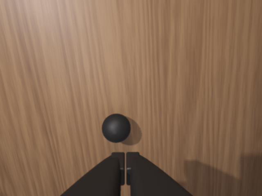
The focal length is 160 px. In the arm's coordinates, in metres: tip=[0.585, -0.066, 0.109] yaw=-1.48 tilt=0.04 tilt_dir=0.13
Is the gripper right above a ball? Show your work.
Ball: pixel (116, 128)
Spot straight below the gripper: (125, 104)
Gap right in the picture ~ -0.012 m
Gap up in the picture ~ -0.019 m
Picture right, in the arm's axes = (cos(yaw), sin(yaw)) = (cos(-1.48), sin(-1.48)) = (0.091, -0.996)
Picture up, in the arm's axes = (-sin(yaw), cos(yaw)) = (0.996, 0.091)
Move = gap right * picture right + gap up * picture up = -0.012 * (0.091, -0.996) + (-0.019) * (0.996, 0.091) = (-0.020, 0.010) m
New position = tip + move = (0.585, -0.066) + (-0.020, 0.010) = (0.565, -0.056) m
Distance to move = sqrt((-0.020)**2 + 0.010**2) = 0.022 m
Lined up (within 0.02 m)? 0.022 >= 0.02, so no
